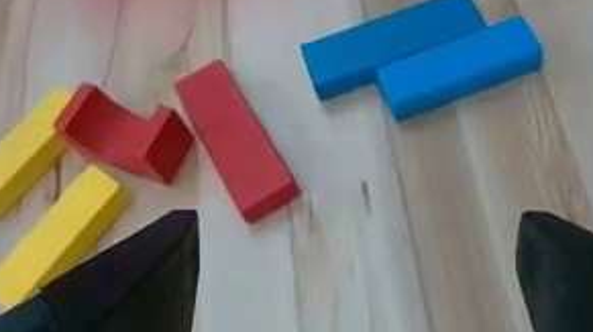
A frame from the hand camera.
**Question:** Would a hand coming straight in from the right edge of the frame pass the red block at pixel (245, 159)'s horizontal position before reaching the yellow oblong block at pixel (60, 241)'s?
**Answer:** yes

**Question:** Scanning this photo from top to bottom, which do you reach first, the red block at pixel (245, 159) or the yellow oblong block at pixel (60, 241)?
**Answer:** the red block

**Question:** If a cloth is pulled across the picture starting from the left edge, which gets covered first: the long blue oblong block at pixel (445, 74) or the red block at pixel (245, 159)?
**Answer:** the red block

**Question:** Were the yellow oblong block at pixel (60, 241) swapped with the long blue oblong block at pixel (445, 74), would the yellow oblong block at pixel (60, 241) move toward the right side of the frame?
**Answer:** yes

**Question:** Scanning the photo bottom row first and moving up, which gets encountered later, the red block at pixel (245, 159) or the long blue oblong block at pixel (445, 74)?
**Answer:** the long blue oblong block

